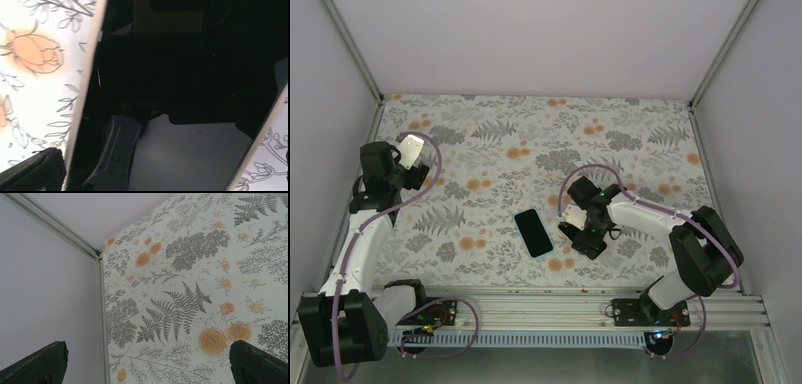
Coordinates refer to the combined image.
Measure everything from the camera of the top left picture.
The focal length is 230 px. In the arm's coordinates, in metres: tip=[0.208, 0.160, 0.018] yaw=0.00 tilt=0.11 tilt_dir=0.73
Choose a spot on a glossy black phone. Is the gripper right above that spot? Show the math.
Glossy black phone: at (202, 51)
Going straight down, the gripper lands at: (175, 137)
Error right in the image ≈ 0.012 m
Error up in the image ≈ 0.041 m
Image right, in the arm's axes = (cos(yaw), sin(yaw)) = (cos(0.00), sin(0.00)) = (1.000, 0.000)
Image up, in the arm's axes = (-sin(yaw), cos(yaw)) = (0.000, 1.000)
Move = error right × image right + error up × image up = 0.012 × (1.000, 0.000) + 0.041 × (0.000, 1.000) = (0.012, 0.041) m
New position = tip + move = (0.208, 0.160) + (0.012, 0.041) = (0.220, 0.201) m
Length of the move = √(0.012² + 0.041²) = 0.043 m
Lined up (within 0.02 m)? 0.043 ≥ 0.02, so no
